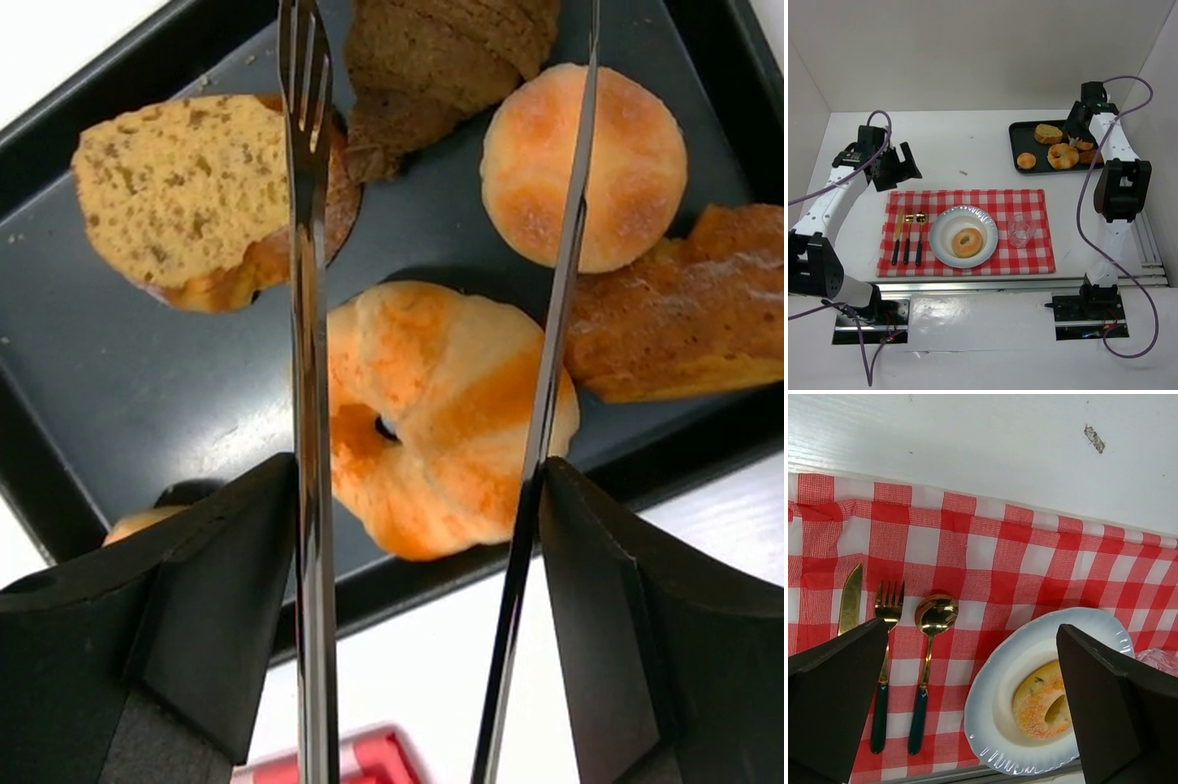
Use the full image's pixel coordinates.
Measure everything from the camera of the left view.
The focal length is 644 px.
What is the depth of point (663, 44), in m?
0.224
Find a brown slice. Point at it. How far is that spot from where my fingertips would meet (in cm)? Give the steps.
Where the fingertips would meet: pixel (416, 469), depth ≈ 14.9 cm
Brown slice: pixel (183, 196), depth ≈ 23.7 cm
Forward = object depth - fingertip depth = 23.7 - 14.9 = 8.8 cm
Right of the fingertips ≈ -9.1 cm
Down from the fingertips ≈ -9.0 cm
Distance = √(forward² + right² + down²) = √(8.8² + (-9.1)² + (-9.0)²) = 15.5 cm
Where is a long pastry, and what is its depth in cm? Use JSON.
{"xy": [723, 317], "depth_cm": 19.7}
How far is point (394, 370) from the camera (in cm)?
22.0
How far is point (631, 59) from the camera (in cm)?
22.6
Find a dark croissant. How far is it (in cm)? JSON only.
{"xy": [444, 56], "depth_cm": 19.6}
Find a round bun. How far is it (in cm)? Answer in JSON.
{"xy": [634, 170], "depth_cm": 20.2}
